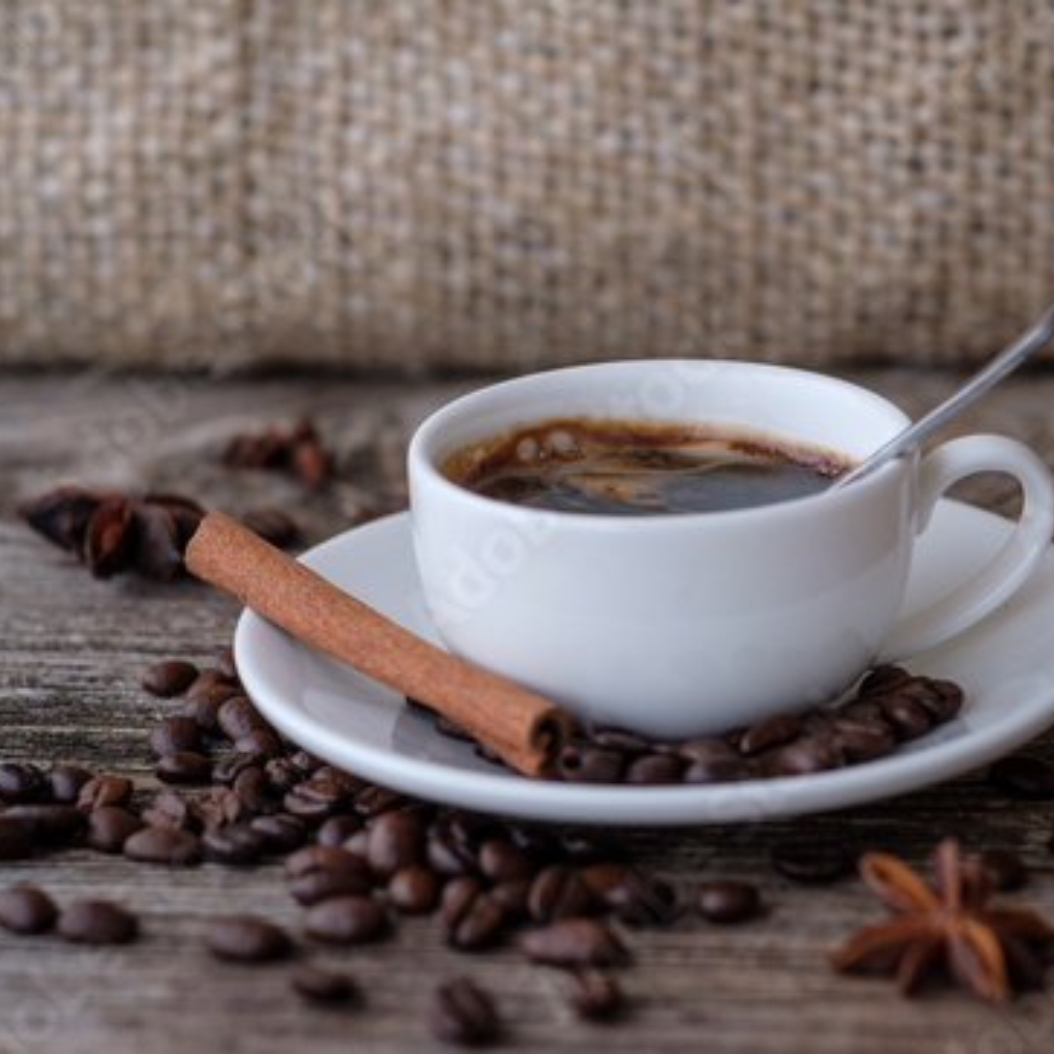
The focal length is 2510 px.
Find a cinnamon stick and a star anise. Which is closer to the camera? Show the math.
Cinnamon stick: at (378, 646), depth ≈ 42.0 cm
Star anise: at (945, 927), depth ≈ 36.0 cm
Depths: 36.0 < 42.0
Closer: star anise
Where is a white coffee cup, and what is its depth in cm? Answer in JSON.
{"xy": [701, 570], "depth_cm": 38.7}
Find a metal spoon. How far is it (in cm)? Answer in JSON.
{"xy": [965, 393], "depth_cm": 41.4}
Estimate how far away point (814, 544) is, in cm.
39.3
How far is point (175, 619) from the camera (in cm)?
49.9
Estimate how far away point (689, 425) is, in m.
0.459
